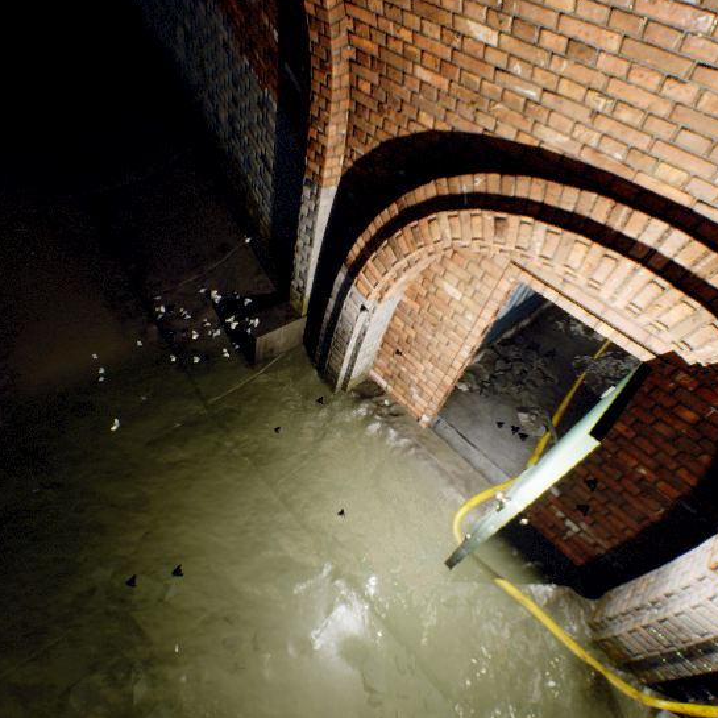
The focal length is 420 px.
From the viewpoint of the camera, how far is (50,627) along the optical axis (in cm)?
308

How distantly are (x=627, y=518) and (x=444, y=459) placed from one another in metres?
1.68

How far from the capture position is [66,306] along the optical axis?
4428 millimetres

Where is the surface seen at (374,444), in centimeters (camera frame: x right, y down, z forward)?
(17, 94, 462)

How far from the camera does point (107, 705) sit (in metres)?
2.88

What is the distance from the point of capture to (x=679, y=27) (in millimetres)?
1638

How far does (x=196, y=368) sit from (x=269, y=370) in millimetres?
832

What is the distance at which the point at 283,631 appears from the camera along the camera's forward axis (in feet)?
11.6

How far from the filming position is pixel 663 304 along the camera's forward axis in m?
2.28

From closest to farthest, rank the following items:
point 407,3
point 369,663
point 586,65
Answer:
1. point 586,65
2. point 407,3
3. point 369,663

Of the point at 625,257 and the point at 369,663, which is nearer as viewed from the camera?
the point at 625,257

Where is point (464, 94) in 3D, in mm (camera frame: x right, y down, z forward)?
(653, -1648, 2657)

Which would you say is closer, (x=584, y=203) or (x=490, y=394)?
(x=584, y=203)

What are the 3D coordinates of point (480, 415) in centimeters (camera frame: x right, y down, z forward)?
(147, 69, 514)

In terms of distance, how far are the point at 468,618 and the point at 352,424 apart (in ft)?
7.03

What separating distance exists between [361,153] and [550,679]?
4730 millimetres

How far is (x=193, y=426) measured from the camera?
4651 mm

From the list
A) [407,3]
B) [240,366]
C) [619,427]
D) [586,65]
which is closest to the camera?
[586,65]

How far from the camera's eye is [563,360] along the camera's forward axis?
248 inches

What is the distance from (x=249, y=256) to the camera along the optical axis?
5303 mm

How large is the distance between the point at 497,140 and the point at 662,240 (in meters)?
1.14

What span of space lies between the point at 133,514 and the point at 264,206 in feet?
11.7

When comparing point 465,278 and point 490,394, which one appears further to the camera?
point 490,394
